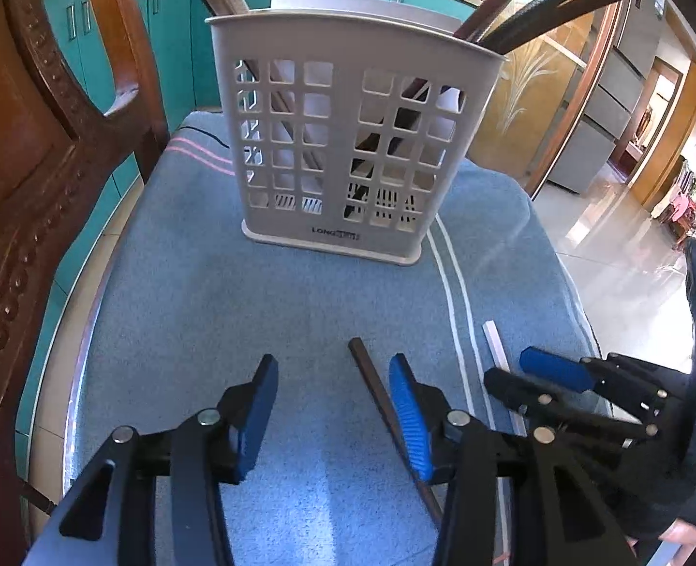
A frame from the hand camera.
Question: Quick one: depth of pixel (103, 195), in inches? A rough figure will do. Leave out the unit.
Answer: 24

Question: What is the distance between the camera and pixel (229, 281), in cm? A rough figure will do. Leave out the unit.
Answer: 18

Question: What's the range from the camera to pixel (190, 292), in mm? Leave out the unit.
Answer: 170

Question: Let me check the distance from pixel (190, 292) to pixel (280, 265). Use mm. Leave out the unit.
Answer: 63

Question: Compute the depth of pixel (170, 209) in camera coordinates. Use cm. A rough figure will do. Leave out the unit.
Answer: 19

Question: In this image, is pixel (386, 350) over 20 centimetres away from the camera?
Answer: No.

